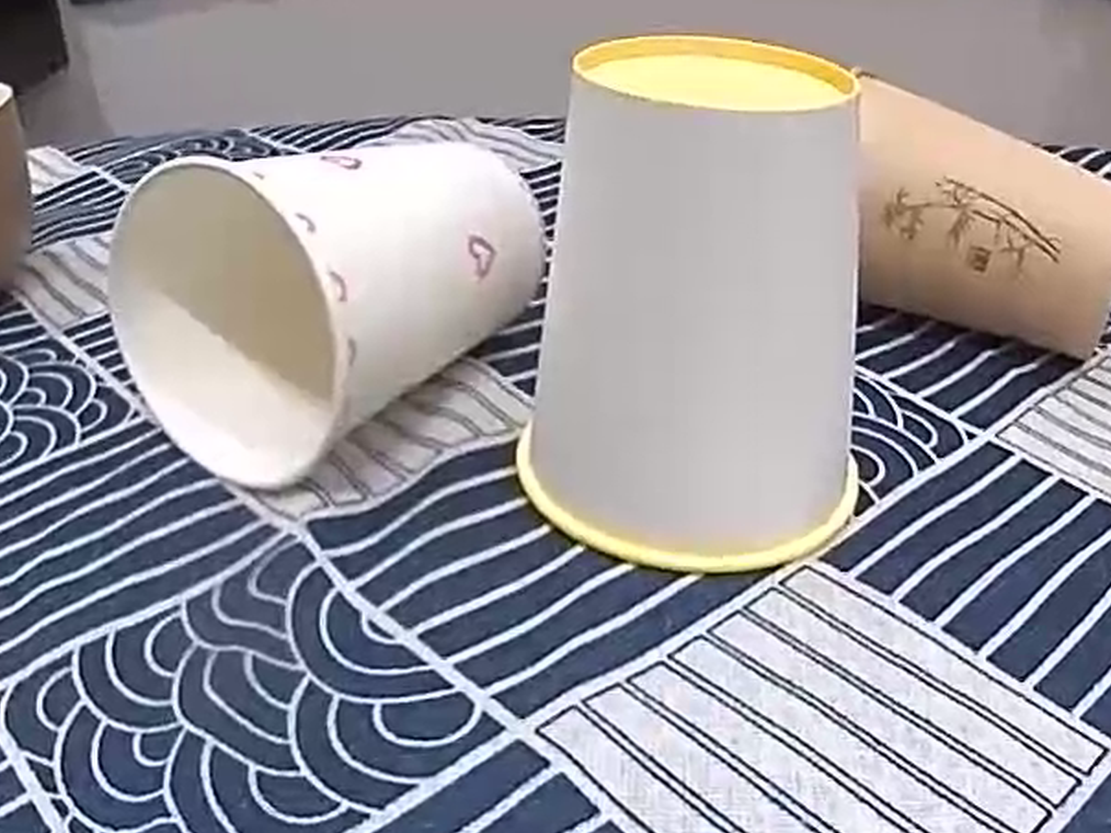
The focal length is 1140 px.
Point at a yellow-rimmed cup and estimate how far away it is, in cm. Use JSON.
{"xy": [698, 326], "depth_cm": 19.7}
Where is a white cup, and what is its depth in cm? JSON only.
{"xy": [370, 302], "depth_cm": 22.5}
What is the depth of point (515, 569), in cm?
22.7
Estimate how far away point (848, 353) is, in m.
0.21
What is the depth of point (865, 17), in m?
0.84
